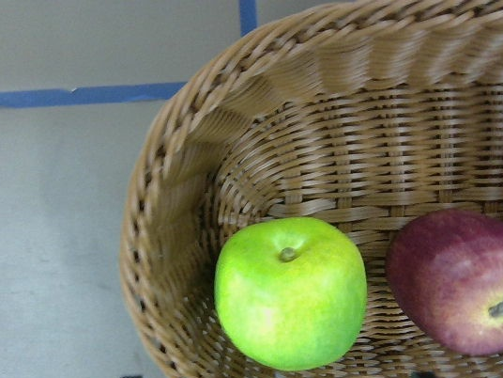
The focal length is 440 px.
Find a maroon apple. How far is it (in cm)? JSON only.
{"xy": [464, 272], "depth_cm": 22.1}
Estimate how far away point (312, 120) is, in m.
0.264
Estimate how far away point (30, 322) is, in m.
0.298
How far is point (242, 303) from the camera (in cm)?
21.3
